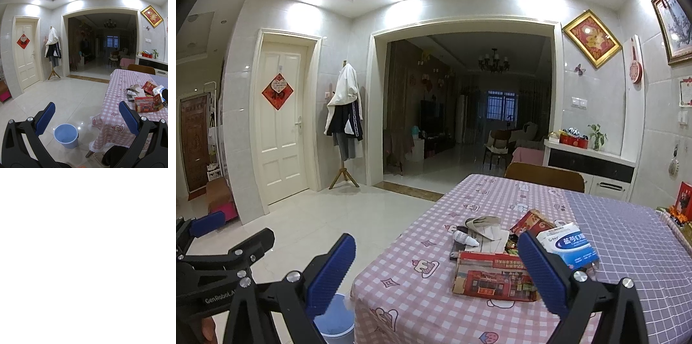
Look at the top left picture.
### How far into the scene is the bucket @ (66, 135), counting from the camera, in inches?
32 inches

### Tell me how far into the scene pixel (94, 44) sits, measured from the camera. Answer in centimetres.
535 centimetres

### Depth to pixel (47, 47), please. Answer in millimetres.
1951 millimetres

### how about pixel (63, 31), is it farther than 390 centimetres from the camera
Nope

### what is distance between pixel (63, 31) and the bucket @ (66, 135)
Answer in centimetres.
263 centimetres

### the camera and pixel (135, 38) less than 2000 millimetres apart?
Nope

